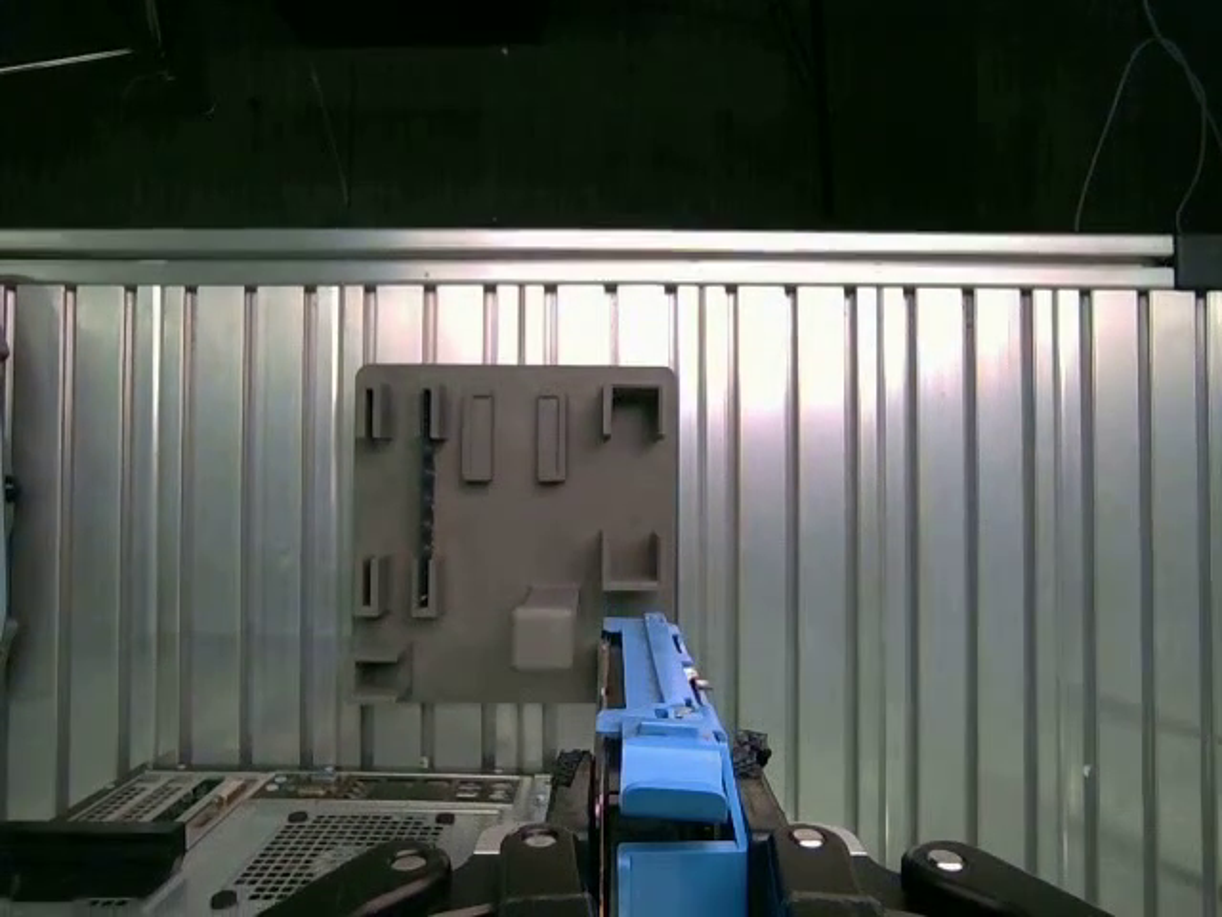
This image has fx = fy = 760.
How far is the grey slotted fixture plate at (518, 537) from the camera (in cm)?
48.9
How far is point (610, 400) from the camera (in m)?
0.460
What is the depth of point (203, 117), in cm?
128.9
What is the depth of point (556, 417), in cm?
48.0
